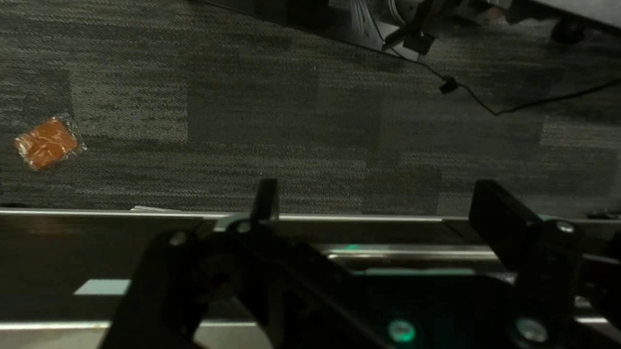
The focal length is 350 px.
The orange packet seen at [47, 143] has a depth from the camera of 87.9cm.
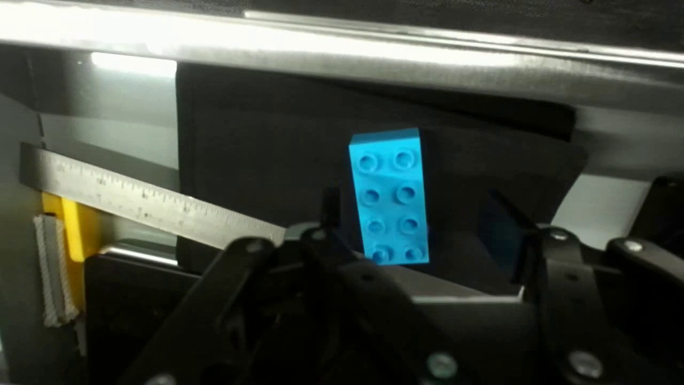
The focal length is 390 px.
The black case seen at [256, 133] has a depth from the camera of 21.5cm.
